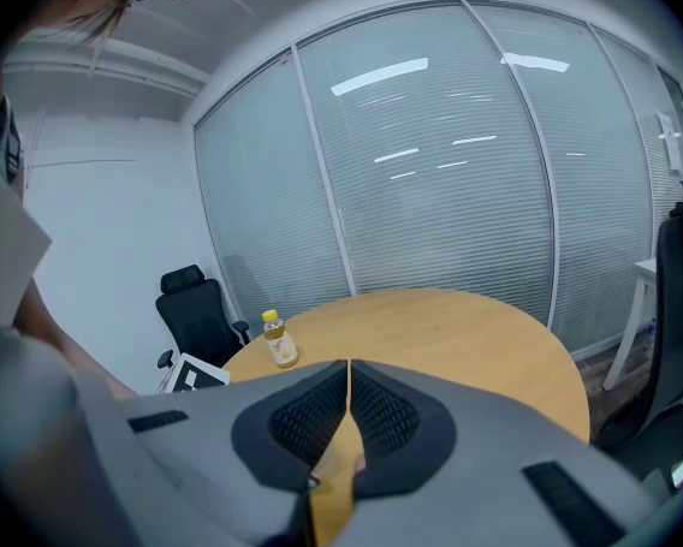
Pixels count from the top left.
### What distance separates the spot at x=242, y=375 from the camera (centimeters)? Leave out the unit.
48.6

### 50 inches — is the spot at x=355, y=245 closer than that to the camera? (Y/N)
Y

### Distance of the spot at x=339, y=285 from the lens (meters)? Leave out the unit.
1.019

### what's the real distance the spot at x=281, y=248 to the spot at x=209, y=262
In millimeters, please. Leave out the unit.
778

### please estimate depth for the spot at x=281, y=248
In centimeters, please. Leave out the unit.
107.8

